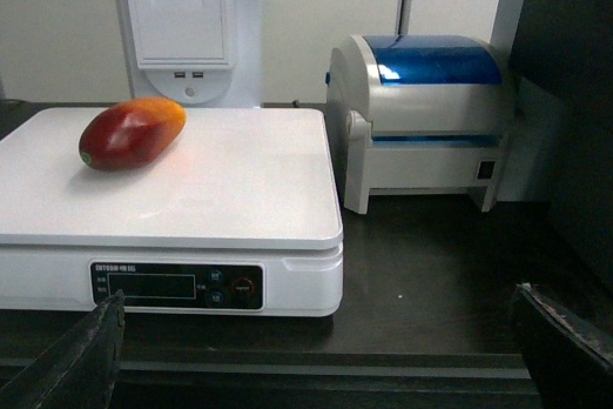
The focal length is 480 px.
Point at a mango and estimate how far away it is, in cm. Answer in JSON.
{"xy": [132, 134], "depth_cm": 41.7}
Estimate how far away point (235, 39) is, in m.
0.599
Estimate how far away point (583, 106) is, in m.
0.380
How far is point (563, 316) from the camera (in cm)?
8.7
